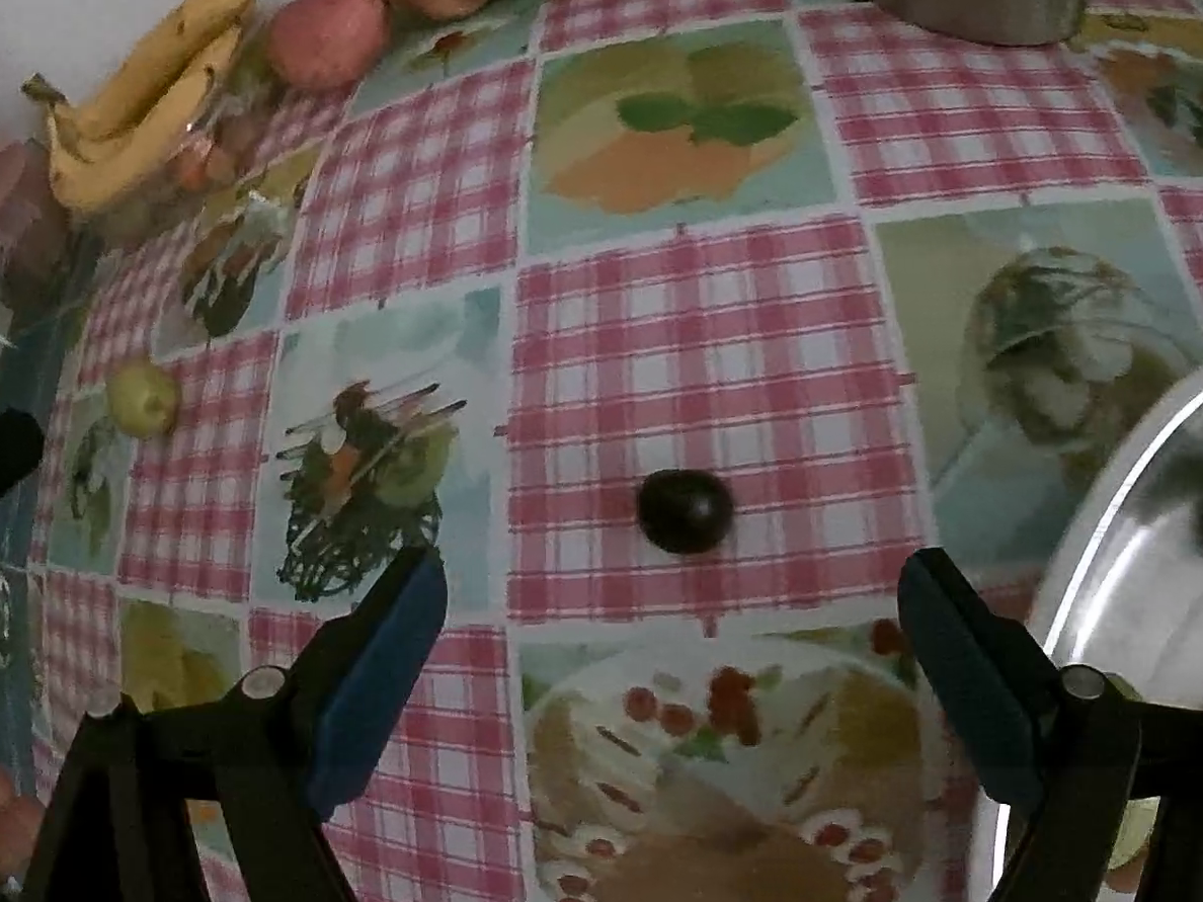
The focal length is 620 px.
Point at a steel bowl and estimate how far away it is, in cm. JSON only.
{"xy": [1127, 491], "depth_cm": 11.9}
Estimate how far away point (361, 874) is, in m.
0.148
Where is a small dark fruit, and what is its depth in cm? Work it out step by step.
Position in the image: (684, 508)
Edges: (636, 512), (734, 512)
Size in pixels = 734 - 636 = 98 px
Real size: about 2.6 cm
Depth = focal length * real size / size in pixels = 620 * 2.6 / 98 = 16.4 cm
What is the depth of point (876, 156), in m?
0.203
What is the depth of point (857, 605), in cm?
15.5
